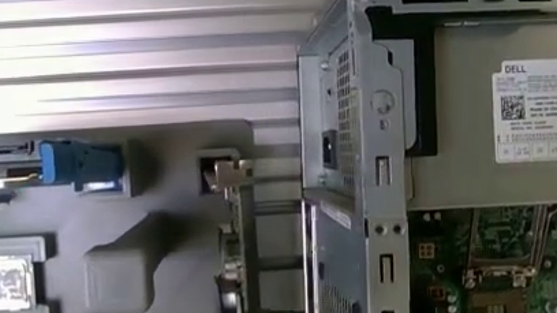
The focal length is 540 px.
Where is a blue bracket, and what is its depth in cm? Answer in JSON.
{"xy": [71, 161], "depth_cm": 22.8}
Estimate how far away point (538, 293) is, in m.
0.37
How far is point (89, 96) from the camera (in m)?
0.38
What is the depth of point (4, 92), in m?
0.38
